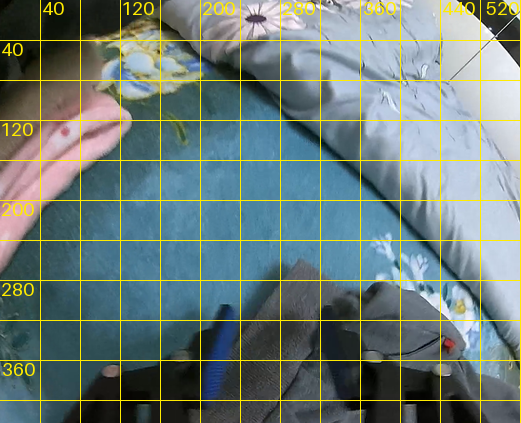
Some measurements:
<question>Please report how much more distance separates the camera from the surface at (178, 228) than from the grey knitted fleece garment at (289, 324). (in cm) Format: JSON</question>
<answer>{"result_cm": 2.9}</answer>
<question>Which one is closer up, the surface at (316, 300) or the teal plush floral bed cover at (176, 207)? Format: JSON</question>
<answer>{"result": "surface at (316, 300)"}</answer>
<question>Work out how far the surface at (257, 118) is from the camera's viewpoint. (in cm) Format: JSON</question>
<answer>{"result_cm": 24.7}</answer>
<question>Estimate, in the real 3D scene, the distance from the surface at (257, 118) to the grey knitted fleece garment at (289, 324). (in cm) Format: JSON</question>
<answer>{"result_cm": 20.5}</answer>
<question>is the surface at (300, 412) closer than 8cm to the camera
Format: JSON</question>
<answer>{"result": false}</answer>
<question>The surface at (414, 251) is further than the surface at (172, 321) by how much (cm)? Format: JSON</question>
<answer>{"result_cm": 10.4}</answer>
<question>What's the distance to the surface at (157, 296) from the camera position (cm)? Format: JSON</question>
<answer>{"result_cm": 13.8}</answer>
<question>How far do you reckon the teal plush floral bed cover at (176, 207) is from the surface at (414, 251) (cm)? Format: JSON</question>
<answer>{"result_cm": 25.5}</answer>
